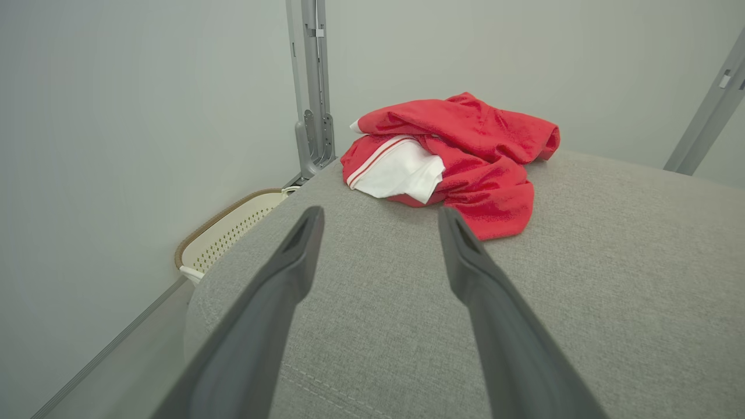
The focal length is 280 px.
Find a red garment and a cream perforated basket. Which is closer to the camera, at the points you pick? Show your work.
Red garment: at (487, 140), depth: about 32.8 cm
Cream perforated basket: at (210, 240), depth: about 62.5 cm
Depths: 32.8 < 62.5
Closer: red garment
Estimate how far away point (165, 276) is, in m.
0.550
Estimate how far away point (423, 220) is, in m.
0.297
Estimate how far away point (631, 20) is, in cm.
57.4
